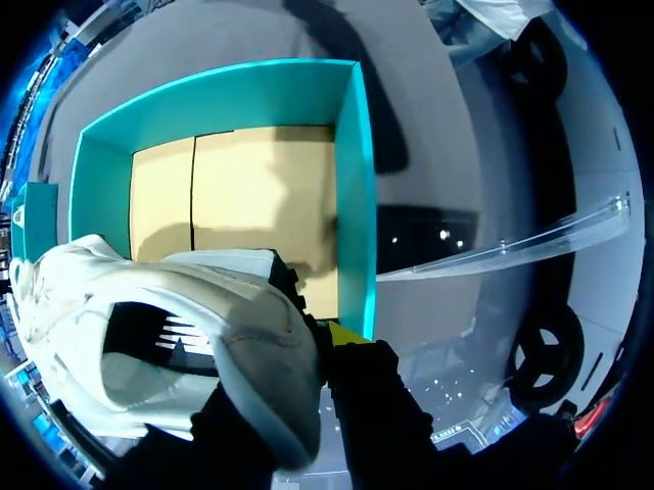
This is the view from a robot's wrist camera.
* **lens-to-spot at pixel (245, 67) distance:** 13.7 cm
* **lens-to-box near (352, 184) distance:** 20.0 cm
* **lens-to-spot at pixel (424, 257) distance:** 31.4 cm
* **lens-to-spot at pixel (471, 178) distance:** 30.9 cm
* **lens-to-spot at pixel (258, 118) distance:** 24.5 cm
